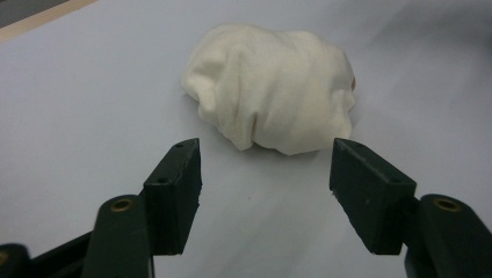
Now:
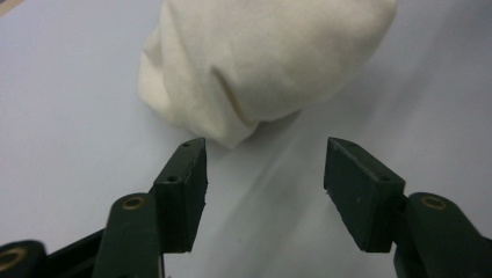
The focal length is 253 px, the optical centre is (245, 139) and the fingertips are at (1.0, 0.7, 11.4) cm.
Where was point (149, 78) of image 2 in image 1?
[195, 80]
